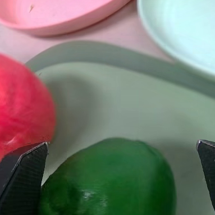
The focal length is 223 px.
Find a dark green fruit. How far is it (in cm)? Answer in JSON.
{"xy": [102, 204], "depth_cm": 7.9}
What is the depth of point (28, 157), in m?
0.080
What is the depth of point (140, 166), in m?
0.089
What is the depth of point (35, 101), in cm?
12.3
